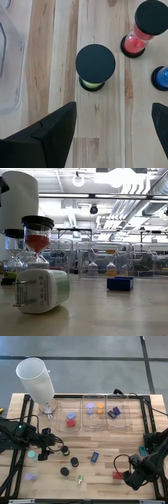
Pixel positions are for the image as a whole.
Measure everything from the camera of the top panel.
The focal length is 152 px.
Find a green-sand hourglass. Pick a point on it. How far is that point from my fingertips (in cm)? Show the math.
Where the fingertips would meet: at (114, 111), depth ≈ 11.0 cm
Green-sand hourglass: at (95, 66), depth ≈ 17.3 cm
Forward = object depth - fingertip depth = 17.3 - 11.0 = 6.3 cm
Right of the fingertips ≈ -1.6 cm
Down from the fingertips ≈ -4.0 cm
Straight-line distance = sqrt(forward^2 + right^2 + down^2) = sqrt(6.3^2 + (-1.6)^2 + (-4.0)^2) = 7.6 cm
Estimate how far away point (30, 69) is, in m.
0.265
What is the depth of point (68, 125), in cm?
8.8
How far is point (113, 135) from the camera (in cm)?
25.9
